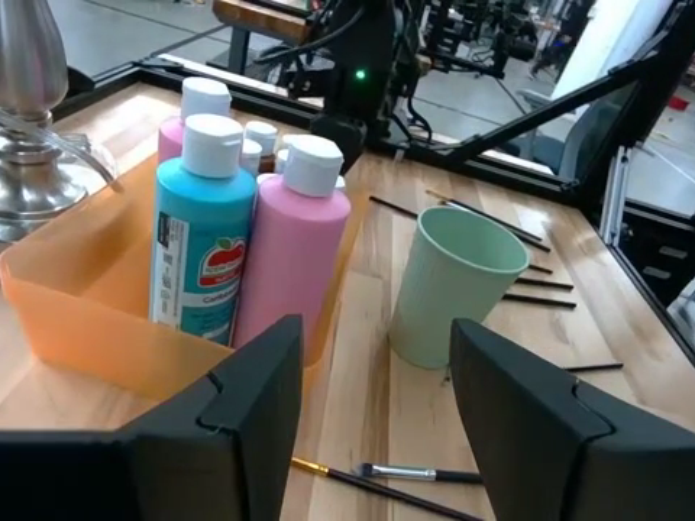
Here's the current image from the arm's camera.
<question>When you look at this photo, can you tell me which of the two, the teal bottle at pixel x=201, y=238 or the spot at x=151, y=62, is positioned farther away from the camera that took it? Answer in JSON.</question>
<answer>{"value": "spot at x=151, y=62"}</answer>
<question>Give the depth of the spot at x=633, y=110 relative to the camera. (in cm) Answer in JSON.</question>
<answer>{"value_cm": 68.6}</answer>
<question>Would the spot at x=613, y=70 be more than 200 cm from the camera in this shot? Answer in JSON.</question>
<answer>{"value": false}</answer>
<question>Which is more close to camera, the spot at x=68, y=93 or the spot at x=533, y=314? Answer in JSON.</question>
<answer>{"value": "spot at x=533, y=314"}</answer>
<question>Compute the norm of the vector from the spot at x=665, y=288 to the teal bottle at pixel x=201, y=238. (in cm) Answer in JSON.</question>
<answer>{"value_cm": 86.0}</answer>
